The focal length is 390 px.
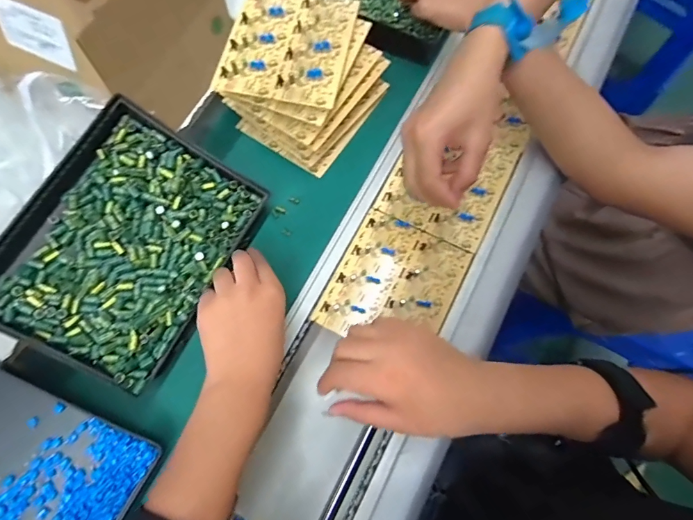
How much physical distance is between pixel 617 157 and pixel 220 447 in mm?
417

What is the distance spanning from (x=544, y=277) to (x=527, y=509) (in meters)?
0.313

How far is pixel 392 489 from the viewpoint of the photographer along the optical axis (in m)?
0.348

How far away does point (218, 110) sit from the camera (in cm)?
44.2

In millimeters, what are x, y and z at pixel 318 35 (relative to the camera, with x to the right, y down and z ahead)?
(-29, -226, 396)

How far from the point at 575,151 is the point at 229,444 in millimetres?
407

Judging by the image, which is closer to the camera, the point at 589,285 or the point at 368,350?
the point at 368,350

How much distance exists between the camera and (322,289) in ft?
1.341

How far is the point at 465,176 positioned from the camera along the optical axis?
337 mm

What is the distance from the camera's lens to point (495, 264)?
1.332ft

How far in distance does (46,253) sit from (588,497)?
61.0 cm

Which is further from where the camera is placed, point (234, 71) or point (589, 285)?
point (589, 285)

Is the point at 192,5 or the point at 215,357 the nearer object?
the point at 215,357

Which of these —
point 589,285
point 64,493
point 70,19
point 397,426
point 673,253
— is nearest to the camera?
point 397,426

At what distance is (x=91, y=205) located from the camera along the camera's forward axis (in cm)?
35.9

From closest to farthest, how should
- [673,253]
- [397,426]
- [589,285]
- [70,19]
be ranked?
[397,426] → [70,19] → [673,253] → [589,285]

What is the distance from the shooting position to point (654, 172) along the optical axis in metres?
0.354

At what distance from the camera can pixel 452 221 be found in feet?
1.413

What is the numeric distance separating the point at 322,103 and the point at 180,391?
30.3 centimetres

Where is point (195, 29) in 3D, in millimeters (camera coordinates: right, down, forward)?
(-207, -315, 532)

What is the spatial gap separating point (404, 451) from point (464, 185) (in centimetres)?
24.4

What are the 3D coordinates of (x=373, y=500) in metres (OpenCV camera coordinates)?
(0.023, 0.210, 0.345)

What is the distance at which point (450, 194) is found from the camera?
0.339 m
